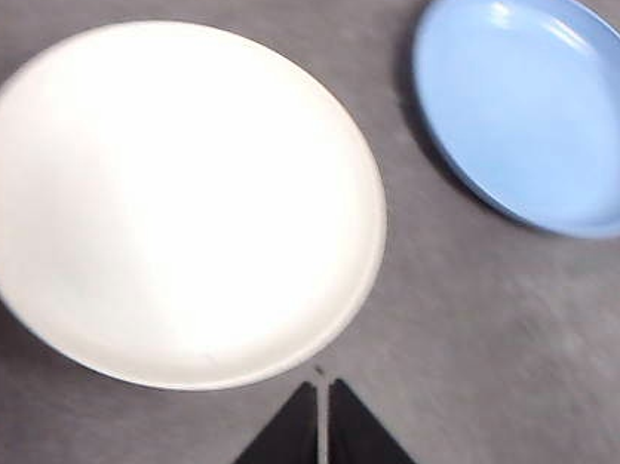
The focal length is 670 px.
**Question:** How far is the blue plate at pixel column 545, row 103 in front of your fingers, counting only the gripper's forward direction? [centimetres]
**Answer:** 37.5 centimetres

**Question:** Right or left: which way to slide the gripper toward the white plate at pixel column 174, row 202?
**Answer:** left

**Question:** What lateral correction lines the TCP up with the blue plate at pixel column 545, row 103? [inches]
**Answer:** right 6.1 inches

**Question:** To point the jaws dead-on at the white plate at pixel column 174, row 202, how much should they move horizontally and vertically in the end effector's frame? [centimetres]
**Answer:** left 8.0 centimetres; down 3.5 centimetres

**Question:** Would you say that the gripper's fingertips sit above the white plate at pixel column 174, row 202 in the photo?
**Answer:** no

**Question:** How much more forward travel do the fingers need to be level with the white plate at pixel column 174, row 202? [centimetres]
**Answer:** 23.5 centimetres

